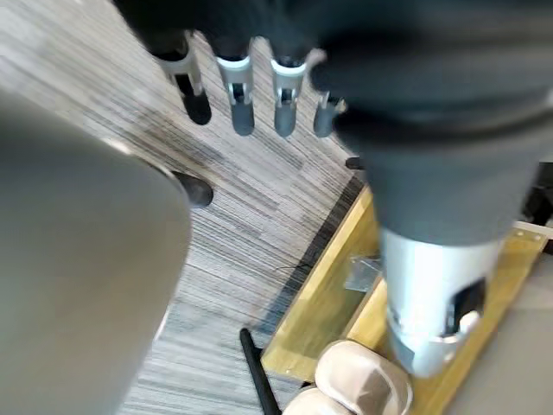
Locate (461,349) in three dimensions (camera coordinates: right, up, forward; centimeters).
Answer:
(34.6, -24.4, 52.3)

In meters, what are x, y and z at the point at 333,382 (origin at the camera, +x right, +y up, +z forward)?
(0.090, -0.277, 0.471)

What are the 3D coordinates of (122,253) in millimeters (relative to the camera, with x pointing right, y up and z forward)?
(-90, -17, 153)

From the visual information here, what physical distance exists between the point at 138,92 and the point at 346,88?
0.631 m

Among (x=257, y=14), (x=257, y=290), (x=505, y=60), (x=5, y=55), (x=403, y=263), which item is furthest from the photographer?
(x=257, y=290)

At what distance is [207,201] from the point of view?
2.023 ft

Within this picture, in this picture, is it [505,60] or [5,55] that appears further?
[5,55]

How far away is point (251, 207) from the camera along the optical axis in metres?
0.680

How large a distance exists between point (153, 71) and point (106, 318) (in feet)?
1.902

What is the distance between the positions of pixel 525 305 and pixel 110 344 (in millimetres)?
674

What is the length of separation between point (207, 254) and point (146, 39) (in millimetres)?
608

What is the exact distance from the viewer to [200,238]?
0.646 meters

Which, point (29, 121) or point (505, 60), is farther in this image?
point (29, 121)

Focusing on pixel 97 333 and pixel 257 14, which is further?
pixel 97 333

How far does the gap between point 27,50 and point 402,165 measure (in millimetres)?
711

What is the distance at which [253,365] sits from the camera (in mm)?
617

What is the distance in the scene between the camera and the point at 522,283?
530 millimetres

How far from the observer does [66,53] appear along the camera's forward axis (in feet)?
1.653

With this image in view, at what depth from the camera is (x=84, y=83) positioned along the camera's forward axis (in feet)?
1.710

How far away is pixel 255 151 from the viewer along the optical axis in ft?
2.176

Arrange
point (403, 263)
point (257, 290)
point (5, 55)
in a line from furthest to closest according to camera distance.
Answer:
point (257, 290), point (5, 55), point (403, 263)

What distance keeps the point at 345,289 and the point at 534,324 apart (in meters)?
0.359

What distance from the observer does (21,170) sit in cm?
10.9
